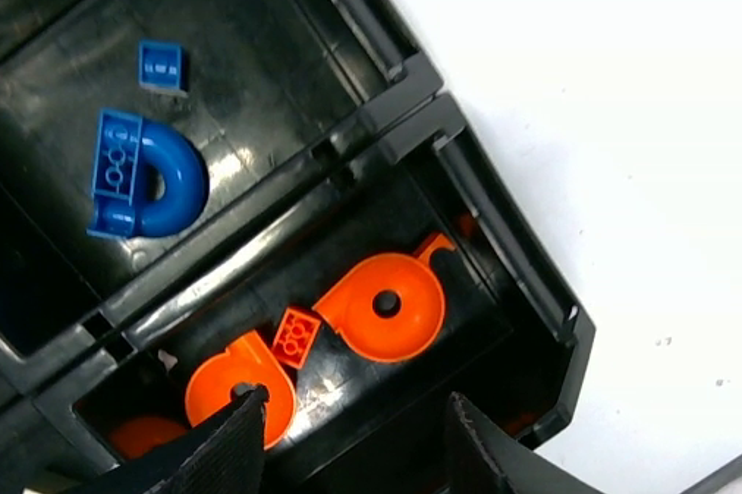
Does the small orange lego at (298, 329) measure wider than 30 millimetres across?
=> Nope.
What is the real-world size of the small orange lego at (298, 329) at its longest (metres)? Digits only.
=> 0.025
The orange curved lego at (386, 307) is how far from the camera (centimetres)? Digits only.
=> 25.8
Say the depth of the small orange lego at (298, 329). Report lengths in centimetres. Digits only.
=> 25.7
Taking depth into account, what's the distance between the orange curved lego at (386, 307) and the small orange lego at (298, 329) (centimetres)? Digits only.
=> 4.1
